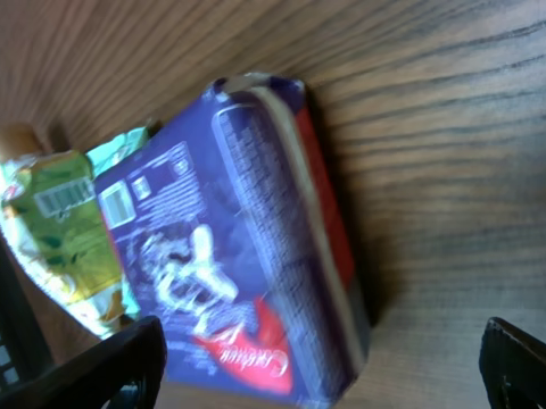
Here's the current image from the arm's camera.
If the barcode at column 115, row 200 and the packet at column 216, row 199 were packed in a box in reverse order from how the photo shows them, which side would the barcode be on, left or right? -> Right
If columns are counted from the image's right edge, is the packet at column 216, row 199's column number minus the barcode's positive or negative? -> Negative
